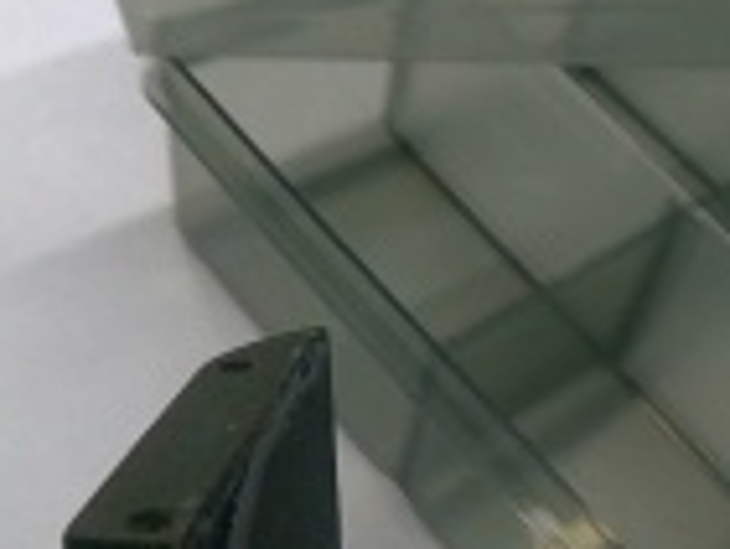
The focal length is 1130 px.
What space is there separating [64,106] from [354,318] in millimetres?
93

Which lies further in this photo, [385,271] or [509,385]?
[385,271]

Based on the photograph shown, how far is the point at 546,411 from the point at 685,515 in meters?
0.029

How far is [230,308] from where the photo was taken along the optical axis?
19.2 cm

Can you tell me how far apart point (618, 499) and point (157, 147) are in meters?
0.104

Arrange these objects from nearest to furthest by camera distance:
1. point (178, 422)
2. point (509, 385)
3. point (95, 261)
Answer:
point (178, 422), point (509, 385), point (95, 261)

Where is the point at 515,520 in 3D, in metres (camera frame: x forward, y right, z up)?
(0.135, 0.018, -0.030)

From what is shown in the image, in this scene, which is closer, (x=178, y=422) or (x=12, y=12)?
(x=178, y=422)

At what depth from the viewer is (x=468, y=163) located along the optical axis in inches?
7.87

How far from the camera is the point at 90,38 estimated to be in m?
0.229

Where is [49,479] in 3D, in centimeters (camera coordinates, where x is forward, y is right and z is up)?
(17.0, -4.5, -3.0)

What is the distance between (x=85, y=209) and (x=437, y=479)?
83mm

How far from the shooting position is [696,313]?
0.167m

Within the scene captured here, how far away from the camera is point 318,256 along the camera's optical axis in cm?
14.9

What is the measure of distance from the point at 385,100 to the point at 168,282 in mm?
53

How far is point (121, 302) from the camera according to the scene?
19.1 cm

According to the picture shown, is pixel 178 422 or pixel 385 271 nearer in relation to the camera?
pixel 178 422

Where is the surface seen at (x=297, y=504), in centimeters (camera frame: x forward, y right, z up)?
(9.3, -0.5, -1.9)

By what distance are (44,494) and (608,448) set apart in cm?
8.7

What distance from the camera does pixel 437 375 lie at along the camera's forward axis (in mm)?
139

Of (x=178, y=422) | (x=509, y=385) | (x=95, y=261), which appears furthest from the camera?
(x=95, y=261)

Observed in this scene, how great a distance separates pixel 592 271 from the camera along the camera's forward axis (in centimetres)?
15.3

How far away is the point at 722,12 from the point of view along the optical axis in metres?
0.094
